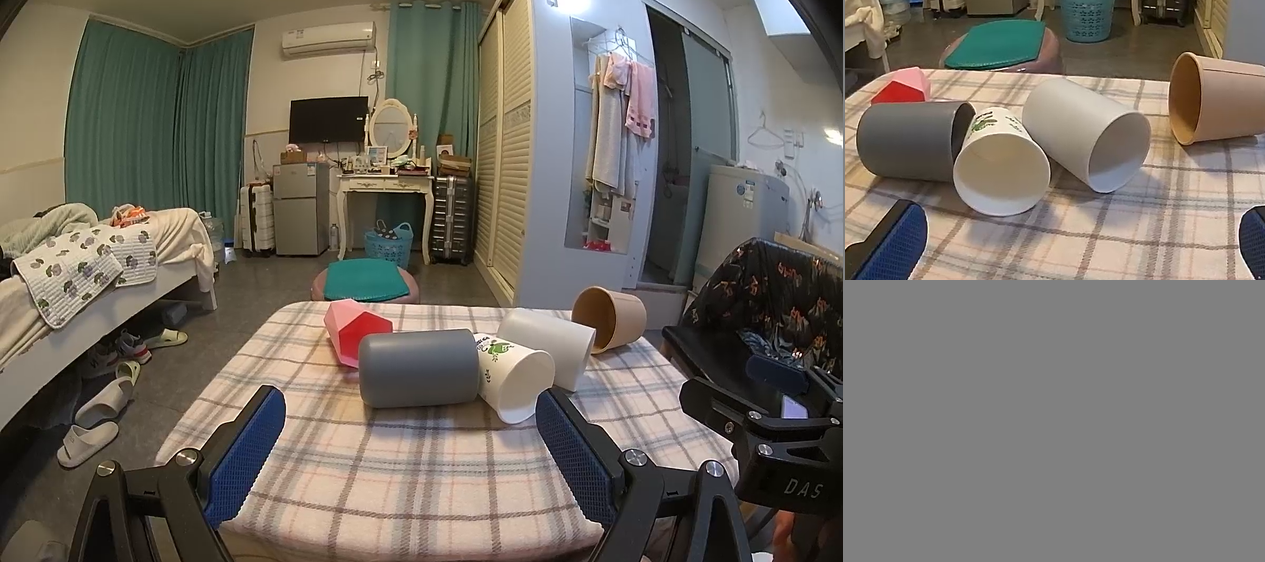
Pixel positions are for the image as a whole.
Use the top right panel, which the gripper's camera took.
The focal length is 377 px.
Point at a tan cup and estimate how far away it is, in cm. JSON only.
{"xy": [1223, 99], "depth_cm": 32.0}
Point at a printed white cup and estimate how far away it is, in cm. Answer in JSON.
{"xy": [1002, 167], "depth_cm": 26.7}
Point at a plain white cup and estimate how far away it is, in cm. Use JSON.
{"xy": [1088, 134], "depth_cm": 27.8}
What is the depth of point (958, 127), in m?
0.298
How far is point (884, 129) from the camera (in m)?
0.286
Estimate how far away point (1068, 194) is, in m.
0.304
